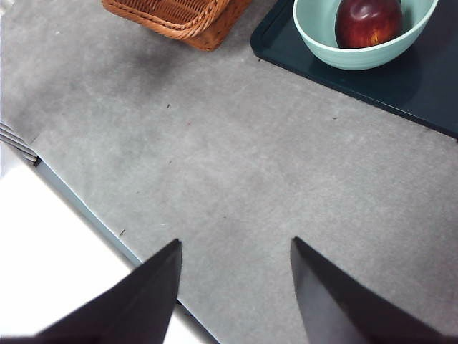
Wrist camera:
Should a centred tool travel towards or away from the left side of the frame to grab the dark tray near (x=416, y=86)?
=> Away from.
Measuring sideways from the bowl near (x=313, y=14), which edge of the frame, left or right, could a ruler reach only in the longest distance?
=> Left.
